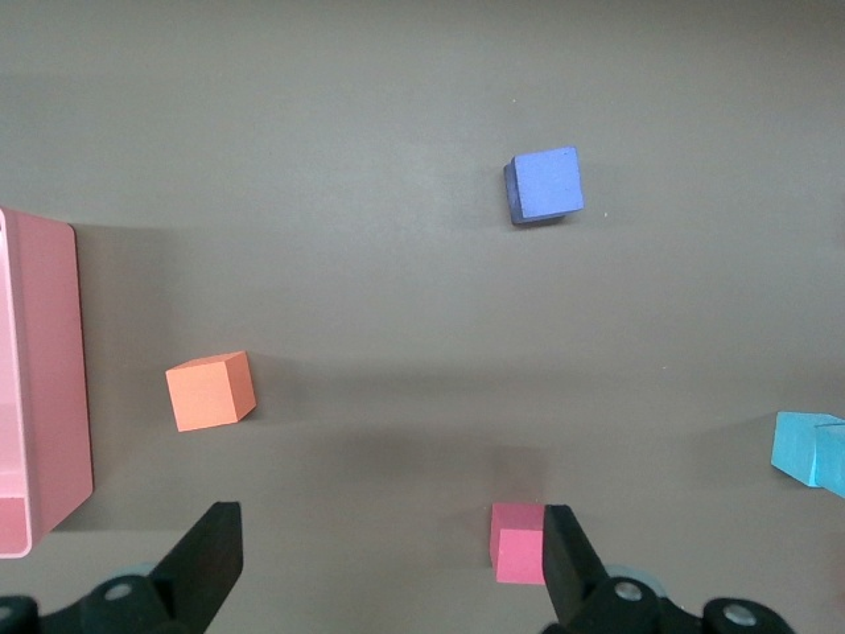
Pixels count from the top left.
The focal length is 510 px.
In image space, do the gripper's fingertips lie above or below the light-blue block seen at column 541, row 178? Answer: The gripper's fingertips appear below the light-blue block seen at column 541, row 178 in the photo.
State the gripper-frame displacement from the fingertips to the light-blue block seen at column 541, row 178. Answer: You'd move 11.7cm to the right, 16.8cm up and 32.8cm forward.
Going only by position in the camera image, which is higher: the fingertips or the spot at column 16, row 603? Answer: In the camera image, the fingertips appear higher than the spot at column 16, row 603.
